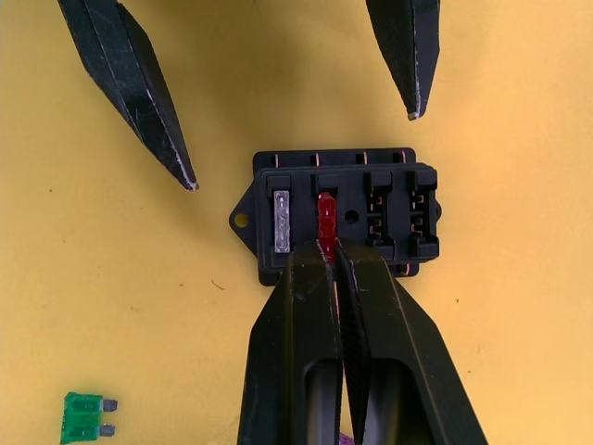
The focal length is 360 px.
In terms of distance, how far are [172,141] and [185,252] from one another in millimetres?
56

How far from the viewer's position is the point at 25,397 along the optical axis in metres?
0.14

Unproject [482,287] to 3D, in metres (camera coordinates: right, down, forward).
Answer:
(0.081, 0.029, 0.159)

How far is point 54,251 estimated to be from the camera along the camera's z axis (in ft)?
0.45

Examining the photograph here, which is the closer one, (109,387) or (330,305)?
(330,305)

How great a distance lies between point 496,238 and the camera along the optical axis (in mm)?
159

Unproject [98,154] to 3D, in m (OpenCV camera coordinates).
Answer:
(-0.075, -0.025, 0.136)

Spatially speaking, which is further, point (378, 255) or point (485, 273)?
point (485, 273)

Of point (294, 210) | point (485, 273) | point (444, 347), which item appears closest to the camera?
point (444, 347)

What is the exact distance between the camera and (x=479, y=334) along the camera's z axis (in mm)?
159

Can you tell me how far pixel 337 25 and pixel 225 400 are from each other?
0.16 m

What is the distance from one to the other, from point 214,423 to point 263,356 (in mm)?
107

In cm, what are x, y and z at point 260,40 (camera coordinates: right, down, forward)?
(-1.5, -7.1, 14.4)

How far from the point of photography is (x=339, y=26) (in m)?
0.15

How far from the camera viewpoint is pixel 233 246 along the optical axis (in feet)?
0.47

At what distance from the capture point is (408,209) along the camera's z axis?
13.1cm

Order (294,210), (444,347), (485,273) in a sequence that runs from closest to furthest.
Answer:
1. (444,347)
2. (294,210)
3. (485,273)

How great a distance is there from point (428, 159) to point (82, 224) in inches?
5.57

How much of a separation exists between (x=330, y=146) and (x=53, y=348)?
13.4 cm

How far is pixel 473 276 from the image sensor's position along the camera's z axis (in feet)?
0.52

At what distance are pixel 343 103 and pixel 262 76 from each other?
3.4cm

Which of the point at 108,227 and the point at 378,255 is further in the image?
the point at 108,227

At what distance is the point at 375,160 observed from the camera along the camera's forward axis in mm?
145
